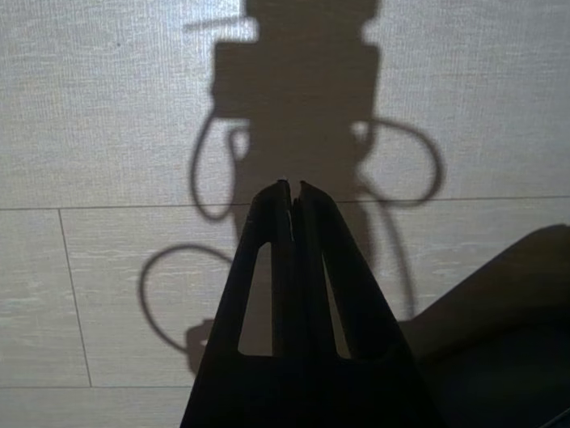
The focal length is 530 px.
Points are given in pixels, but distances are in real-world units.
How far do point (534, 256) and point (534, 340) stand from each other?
2.99 inches

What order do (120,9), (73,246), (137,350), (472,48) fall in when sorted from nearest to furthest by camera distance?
(120,9) → (472,48) → (73,246) → (137,350)

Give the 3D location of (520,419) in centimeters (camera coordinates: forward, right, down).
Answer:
(33.2, 14.6, 12.8)

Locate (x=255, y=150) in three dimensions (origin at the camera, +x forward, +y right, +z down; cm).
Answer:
(44.0, -2.5, -5.3)

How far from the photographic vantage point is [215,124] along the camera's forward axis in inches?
16.94

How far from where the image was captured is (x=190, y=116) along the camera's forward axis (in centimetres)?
42.7

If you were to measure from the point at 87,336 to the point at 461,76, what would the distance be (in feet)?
1.35

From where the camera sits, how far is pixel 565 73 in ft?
1.42

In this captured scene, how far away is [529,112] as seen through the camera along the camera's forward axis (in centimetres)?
44.2

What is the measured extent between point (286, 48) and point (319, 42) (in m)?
0.03

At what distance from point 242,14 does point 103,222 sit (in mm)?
213

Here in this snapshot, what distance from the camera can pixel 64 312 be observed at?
1.604ft

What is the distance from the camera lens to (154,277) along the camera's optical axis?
1.571 ft

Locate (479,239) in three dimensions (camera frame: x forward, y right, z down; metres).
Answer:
(0.482, 0.174, 0.023)

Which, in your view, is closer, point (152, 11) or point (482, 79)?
point (152, 11)

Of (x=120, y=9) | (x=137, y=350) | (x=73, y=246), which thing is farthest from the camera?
(x=137, y=350)

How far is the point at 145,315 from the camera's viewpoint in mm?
493

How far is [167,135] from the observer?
16.99 inches

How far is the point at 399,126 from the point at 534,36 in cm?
11.9

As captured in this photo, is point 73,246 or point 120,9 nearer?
point 120,9

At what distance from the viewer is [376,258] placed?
0.48 meters

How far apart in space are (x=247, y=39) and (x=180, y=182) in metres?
0.13

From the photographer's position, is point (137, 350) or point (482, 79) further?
point (137, 350)
